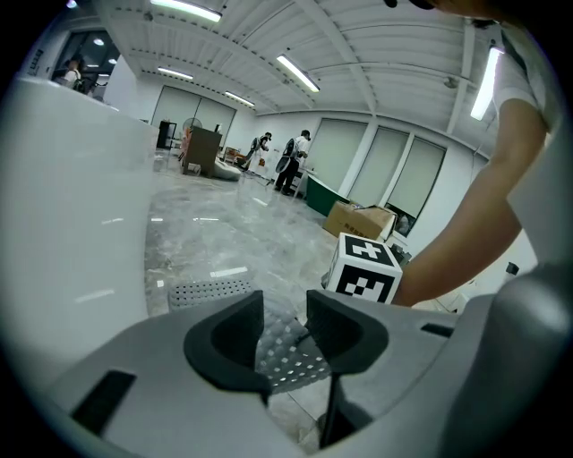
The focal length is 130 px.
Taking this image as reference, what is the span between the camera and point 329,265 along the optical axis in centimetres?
109.7

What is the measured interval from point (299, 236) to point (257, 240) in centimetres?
51.6

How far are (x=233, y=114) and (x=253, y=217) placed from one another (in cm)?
610.2

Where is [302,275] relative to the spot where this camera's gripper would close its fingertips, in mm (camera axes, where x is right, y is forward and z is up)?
(103, 737, -271)

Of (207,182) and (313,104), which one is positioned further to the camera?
(313,104)

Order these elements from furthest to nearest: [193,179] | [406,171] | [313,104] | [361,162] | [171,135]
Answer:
[171,135] > [313,104] > [361,162] > [406,171] > [193,179]

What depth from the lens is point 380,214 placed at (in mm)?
1461

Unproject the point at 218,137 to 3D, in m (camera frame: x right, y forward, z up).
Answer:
(-1.054, 1.801, 1.421)

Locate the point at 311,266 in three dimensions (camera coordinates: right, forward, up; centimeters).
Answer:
(19.7, 99.2, -30.3)

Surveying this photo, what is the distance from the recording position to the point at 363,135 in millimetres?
2769

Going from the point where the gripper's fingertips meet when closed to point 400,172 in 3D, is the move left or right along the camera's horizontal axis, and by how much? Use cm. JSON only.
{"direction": "right", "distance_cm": 252.9}

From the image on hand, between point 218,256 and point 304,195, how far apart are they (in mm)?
3548

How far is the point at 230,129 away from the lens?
4905 mm

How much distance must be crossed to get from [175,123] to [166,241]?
5981 millimetres

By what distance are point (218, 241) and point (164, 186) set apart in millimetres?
1123

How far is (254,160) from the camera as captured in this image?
4.458 m

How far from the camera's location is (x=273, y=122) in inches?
190.58

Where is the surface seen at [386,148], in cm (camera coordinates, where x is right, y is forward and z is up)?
(243.2, 254.3, 186.7)

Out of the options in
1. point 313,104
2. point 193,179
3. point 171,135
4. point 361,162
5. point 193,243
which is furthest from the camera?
point 171,135

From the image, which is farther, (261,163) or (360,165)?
(261,163)

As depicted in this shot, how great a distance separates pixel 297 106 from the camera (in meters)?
3.781

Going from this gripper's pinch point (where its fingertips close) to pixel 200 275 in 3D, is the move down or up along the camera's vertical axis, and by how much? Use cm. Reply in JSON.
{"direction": "down", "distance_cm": 18.0}

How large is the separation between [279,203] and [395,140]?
3.168m

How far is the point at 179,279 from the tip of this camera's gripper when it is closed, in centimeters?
62.8

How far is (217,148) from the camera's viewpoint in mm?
1885

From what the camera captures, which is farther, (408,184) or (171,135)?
(171,135)

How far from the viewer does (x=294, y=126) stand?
4198 millimetres
